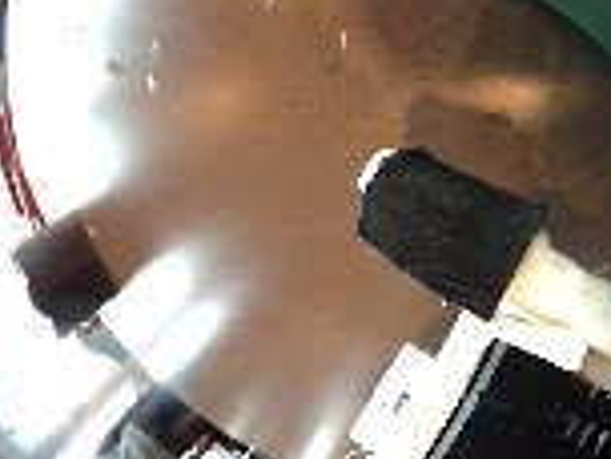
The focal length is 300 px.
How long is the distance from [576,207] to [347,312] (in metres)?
0.091

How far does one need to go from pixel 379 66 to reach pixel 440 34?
17 mm

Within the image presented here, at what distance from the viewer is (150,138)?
14.0 centimetres

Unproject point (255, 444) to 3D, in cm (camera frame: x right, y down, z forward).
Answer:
(-9.3, 31.8, 41.3)

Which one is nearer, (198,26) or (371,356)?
(198,26)

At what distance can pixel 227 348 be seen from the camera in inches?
8.58

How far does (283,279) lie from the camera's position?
0.133 m

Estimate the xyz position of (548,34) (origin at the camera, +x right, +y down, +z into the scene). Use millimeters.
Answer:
(47, -41, 40)

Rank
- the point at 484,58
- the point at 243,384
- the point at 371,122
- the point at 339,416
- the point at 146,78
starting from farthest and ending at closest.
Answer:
the point at 243,384 → the point at 339,416 → the point at 146,78 → the point at 371,122 → the point at 484,58

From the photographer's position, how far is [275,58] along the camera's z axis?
82 millimetres

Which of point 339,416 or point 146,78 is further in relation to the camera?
point 339,416

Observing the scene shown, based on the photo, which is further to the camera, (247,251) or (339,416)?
(339,416)

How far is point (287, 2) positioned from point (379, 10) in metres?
0.028

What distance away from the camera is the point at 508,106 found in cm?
5.3

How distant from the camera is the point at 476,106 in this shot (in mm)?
58

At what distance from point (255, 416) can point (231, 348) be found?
0.140 meters

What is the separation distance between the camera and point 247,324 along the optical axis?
0.177 m

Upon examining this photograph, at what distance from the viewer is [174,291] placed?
218 millimetres

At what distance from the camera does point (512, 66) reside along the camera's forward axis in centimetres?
4.8

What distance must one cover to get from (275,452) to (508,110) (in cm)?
47.6

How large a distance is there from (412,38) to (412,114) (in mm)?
19

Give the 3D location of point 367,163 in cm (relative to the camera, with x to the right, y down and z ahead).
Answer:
(1.7, -1.8, 8.2)

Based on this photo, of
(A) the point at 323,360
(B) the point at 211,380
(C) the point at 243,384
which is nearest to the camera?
(A) the point at 323,360
